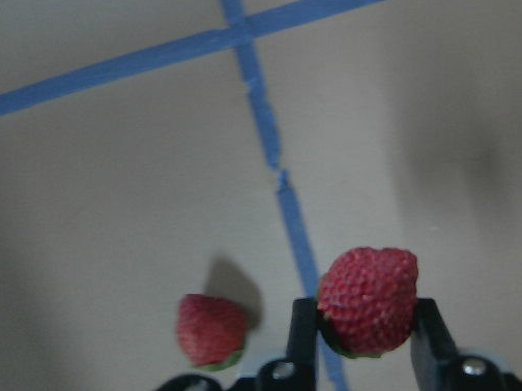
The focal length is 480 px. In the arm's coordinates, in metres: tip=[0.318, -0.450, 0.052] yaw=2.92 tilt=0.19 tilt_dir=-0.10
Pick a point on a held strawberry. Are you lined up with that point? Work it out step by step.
Held strawberry: at (368, 299)
Where the gripper would land: (364, 328)
Error right in the image ≈ 0.004 m
Error up in the image ≈ 0.020 m
Image right, in the arm's axes = (cos(yaw), sin(yaw)) = (cos(2.92), sin(2.92)) = (-0.976, 0.220)
Image up, in the arm's axes = (-sin(yaw), cos(yaw)) = (-0.220, -0.976)
Move = error right × image right + error up × image up = 0.004 × (-0.976, 0.220) + 0.020 × (-0.220, -0.976) = (-0.008, -0.019) m
New position = tip + move = (0.318, -0.450) + (-0.008, -0.019) = (0.310, -0.469) m
Length of the move = √((-0.008)² + (-0.019)²) = 0.021 m
Lined up (within 0.02 m)? 0.021 ≥ 0.02, so no
